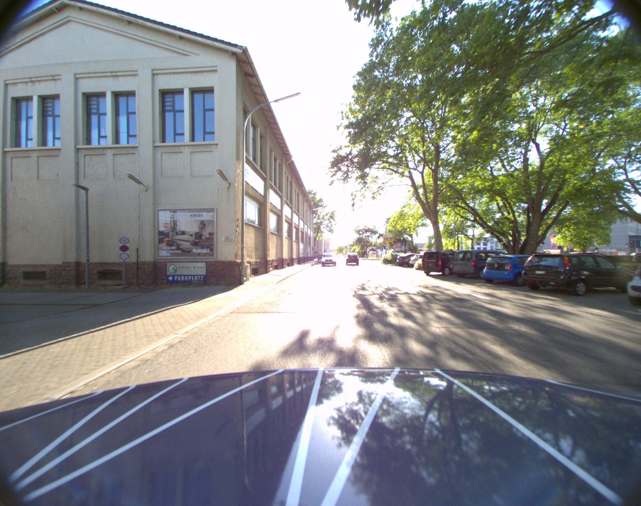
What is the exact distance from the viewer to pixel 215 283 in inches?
431

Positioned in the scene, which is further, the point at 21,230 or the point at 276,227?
the point at 276,227

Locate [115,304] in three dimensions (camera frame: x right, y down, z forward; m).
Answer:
(-7.56, 1.79, 8.23)

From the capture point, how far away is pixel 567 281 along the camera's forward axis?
26.3 ft

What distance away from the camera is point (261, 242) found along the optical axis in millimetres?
15202

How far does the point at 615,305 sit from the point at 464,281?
248 inches

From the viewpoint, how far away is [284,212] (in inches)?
842

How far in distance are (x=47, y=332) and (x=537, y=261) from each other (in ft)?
51.4

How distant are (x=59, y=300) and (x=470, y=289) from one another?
1745 centimetres

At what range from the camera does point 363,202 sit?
25.3 m

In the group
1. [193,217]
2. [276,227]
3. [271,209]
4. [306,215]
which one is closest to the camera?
[193,217]

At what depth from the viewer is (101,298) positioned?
937 cm

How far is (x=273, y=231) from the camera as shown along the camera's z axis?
61.4 feet

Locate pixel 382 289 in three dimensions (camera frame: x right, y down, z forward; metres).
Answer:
(2.81, 1.56, 10.42)

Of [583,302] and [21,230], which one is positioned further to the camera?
[21,230]

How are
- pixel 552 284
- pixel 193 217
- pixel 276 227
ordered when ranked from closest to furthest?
pixel 552 284
pixel 193 217
pixel 276 227

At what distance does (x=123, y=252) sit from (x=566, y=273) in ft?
61.5

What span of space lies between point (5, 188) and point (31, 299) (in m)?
7.29

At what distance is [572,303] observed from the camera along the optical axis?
24.3 ft

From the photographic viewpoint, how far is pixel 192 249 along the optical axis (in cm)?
1103

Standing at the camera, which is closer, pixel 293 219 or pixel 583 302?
pixel 583 302

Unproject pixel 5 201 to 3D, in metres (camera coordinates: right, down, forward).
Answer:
(-16.44, -2.79, 11.70)

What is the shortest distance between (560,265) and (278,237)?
16984 mm
